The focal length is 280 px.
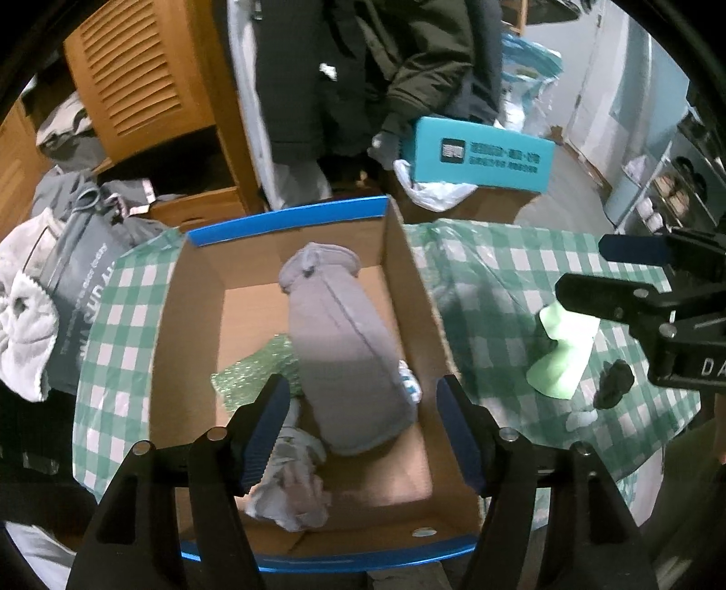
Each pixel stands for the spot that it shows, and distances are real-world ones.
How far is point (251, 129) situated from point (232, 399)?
57.6 cm

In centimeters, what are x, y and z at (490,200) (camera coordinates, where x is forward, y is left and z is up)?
(56.6, -30.0, 24.6)

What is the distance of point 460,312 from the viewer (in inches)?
11.78

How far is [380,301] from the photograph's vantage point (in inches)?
12.81

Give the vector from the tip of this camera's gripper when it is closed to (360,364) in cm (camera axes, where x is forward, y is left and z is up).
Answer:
(10.0, 0.1, -1.4)

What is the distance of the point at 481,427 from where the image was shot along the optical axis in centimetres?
7.5

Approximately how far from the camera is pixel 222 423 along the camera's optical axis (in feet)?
0.835

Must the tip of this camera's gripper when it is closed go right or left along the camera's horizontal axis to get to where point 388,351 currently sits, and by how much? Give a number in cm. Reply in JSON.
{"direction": "right", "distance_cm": 2.2}

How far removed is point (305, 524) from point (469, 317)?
0.259 metres

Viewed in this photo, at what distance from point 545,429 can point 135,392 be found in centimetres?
51.9

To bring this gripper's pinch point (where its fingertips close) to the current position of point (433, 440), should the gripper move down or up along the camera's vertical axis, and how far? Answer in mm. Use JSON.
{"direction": "down", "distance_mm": 83}

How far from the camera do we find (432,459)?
0.223 metres

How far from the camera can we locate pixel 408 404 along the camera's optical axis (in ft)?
0.703

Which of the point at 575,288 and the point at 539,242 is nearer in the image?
the point at 575,288

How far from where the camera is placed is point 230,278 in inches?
12.81

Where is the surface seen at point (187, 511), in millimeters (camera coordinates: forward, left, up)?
(151, 147, -173)

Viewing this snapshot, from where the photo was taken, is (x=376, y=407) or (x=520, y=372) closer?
(x=376, y=407)

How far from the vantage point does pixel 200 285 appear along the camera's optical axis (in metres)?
0.275

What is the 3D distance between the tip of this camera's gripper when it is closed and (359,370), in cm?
10.1

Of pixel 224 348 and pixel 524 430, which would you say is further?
pixel 224 348

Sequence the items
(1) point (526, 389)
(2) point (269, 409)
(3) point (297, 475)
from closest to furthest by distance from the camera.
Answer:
(2) point (269, 409) → (3) point (297, 475) → (1) point (526, 389)

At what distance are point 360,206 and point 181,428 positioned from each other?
269mm

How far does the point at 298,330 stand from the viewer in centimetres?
26.5

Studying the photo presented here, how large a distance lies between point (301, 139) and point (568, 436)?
643 millimetres

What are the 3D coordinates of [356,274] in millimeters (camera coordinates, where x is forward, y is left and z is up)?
(311, 6, 35)

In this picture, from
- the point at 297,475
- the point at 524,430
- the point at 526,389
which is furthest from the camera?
the point at 526,389

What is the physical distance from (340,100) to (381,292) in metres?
0.404
